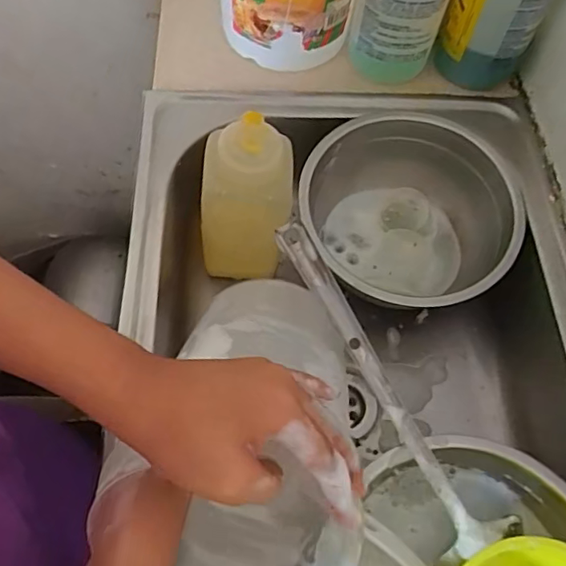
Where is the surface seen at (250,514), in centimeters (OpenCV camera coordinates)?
(-2.6, 18.5, 43.9)

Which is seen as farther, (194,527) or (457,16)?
(457,16)

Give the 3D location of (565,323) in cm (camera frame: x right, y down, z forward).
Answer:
(24.8, 3.5, 48.0)

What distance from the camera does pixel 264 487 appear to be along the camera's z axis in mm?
269

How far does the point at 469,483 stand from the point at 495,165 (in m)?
0.31

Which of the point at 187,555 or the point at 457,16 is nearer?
the point at 187,555

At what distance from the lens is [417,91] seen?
58.9cm

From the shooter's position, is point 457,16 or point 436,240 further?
point 436,240

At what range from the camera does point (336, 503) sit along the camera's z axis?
0.938ft

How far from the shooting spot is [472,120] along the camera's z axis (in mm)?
577

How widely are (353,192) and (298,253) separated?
23.2 centimetres

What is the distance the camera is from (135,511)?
0.30 metres

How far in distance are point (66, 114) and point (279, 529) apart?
74.2 centimetres

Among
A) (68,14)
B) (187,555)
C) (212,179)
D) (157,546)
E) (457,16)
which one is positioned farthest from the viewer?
(68,14)

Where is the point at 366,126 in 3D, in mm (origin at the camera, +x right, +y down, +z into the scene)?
(89, -166, 582)

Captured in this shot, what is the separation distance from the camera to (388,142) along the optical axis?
23.24 inches

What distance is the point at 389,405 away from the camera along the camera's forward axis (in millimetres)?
432

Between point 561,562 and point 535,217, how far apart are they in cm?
30.0

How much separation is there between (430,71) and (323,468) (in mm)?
467

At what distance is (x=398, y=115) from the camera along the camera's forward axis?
57.3 centimetres

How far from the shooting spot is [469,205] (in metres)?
0.59

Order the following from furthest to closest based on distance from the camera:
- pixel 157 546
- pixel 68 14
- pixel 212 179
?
pixel 68 14
pixel 212 179
pixel 157 546

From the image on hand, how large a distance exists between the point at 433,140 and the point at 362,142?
0.245 feet
